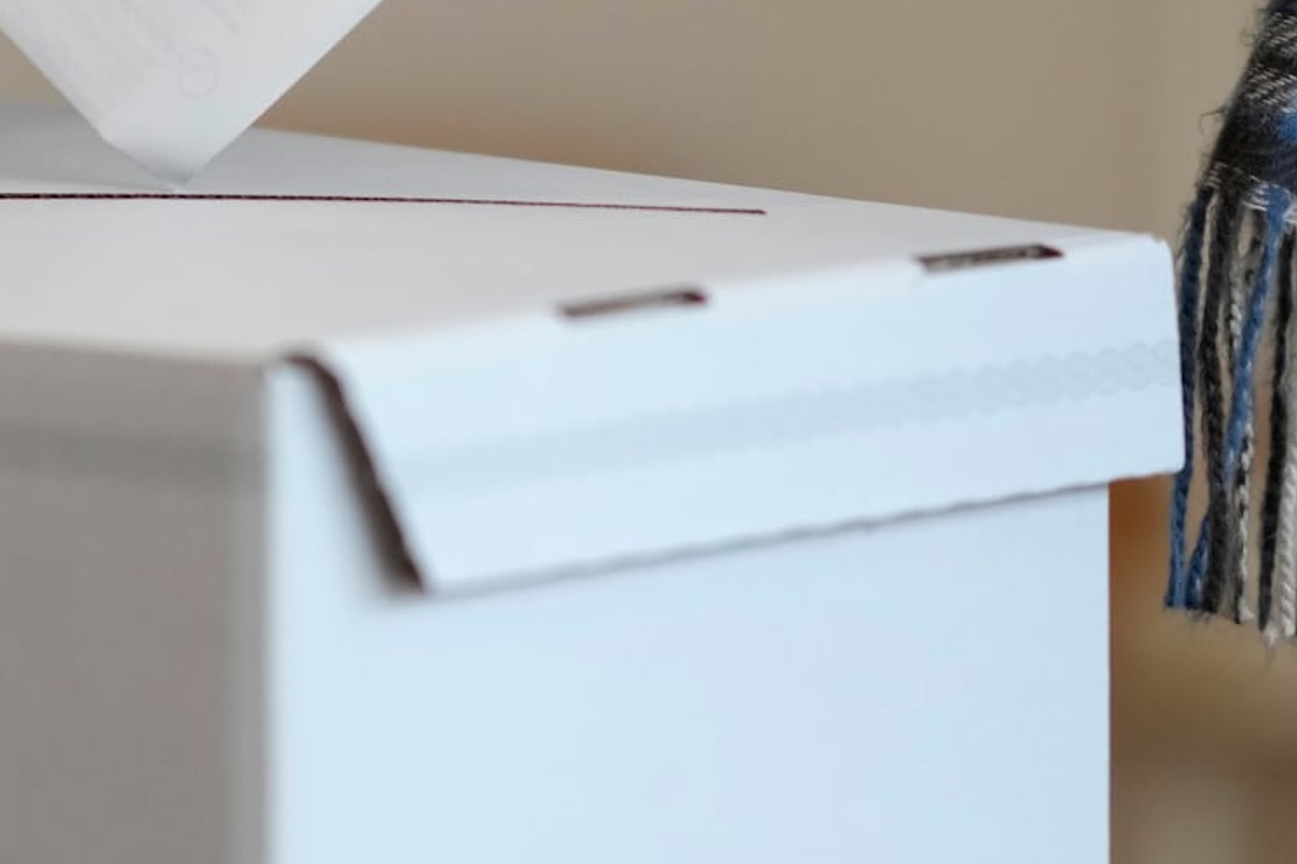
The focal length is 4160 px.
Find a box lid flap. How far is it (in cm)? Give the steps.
Pixel: (765, 402)
Opposite edges: (374, 461), (1174, 345)
Size in pixels = sqrt((1174 - 374)^2 + (461 - 345)^2) = 808 px
True size ≈ 16.4 cm
Depth = focal length * true size / size in pixels = 4160 * 16.4 / 808 = 84.4 cm
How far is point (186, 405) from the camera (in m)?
0.792
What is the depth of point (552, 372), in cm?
81.4
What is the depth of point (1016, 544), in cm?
89.3
